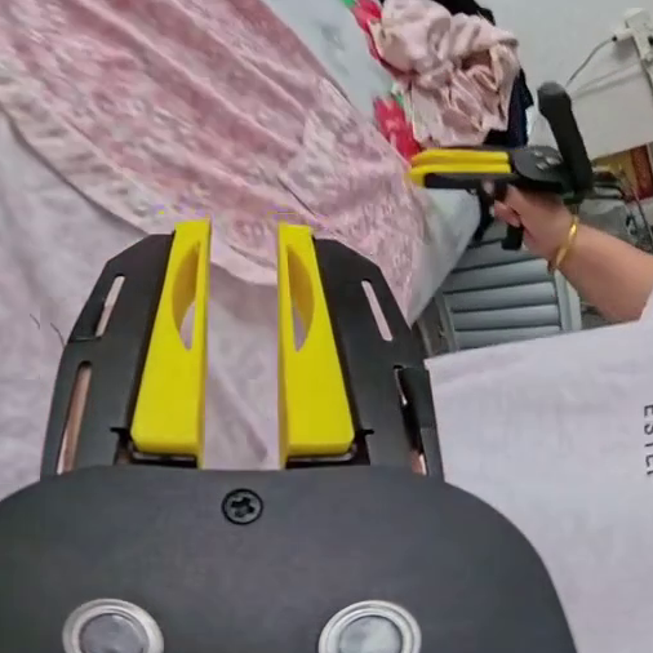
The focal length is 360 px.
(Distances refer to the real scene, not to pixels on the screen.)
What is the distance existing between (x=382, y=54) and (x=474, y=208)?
321 millimetres

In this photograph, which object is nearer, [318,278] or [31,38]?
[318,278]

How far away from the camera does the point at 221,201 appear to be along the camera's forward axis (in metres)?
0.24

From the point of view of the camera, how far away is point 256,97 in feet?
0.89

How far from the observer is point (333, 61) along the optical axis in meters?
0.36

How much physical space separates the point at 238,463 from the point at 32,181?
22.9cm

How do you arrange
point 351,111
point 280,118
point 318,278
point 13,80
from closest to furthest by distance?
point 318,278
point 13,80
point 280,118
point 351,111

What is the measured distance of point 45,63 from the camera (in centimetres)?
13.8

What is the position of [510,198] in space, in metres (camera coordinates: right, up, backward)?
(0.196, 0.119, -0.342)

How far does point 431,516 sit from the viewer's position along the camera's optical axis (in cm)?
5.8

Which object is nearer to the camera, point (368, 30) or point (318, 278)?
point (318, 278)

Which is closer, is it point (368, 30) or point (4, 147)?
point (4, 147)

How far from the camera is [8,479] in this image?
0.467 feet

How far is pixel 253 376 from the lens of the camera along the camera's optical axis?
10.23 inches

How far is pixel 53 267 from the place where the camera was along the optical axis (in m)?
0.16

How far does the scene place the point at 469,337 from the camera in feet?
5.54

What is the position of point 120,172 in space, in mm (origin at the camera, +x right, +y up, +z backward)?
(-127, 91, -185)

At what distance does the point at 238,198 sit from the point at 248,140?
56 millimetres

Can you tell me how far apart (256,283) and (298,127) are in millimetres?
164

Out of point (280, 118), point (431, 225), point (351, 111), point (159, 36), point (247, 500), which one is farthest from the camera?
point (431, 225)

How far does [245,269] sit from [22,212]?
0.15 metres

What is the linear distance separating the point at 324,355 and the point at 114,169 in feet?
0.62

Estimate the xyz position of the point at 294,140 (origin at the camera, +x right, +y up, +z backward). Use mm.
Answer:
(-25, 169, -303)
